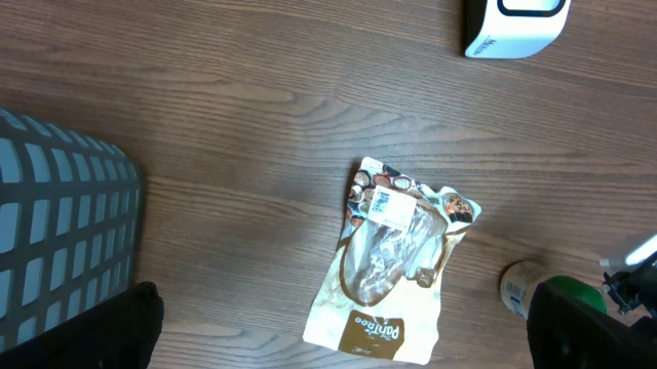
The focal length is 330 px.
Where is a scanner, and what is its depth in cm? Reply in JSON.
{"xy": [513, 23], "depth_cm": 34.0}
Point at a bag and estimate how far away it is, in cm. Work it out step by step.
Pixel: (395, 261)
Edge pixels: (336, 249), (441, 284)
Apparent size = sqrt((441 - 336)**2 + (284 - 249)**2) = 111 px
Physical size ~ 13.3 cm
Depth = focal length * physical size / apparent size = 330 * 13.3 / 111 = 39.5 cm
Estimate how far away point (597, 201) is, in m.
0.42
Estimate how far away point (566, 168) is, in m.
0.42
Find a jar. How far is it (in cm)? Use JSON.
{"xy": [522, 287], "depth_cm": 37.4}
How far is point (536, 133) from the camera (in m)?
0.41
